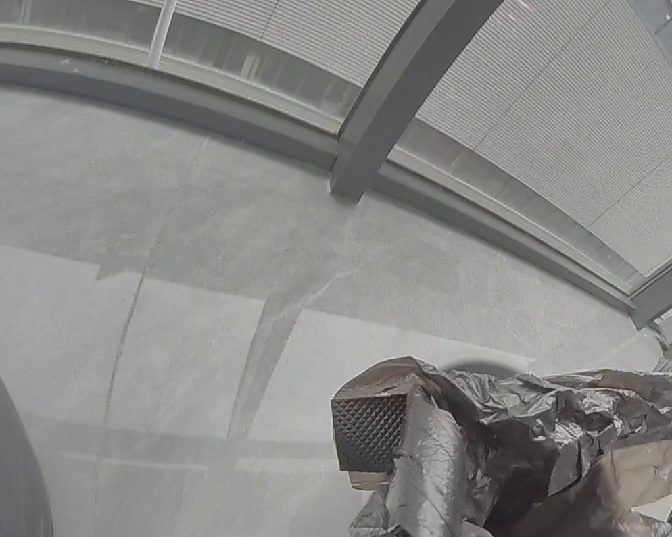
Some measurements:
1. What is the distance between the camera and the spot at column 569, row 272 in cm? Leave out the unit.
101.8
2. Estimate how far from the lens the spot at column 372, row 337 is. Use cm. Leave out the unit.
53.2
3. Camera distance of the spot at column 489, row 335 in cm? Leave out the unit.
66.0
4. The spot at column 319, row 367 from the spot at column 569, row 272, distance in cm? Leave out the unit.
98.7
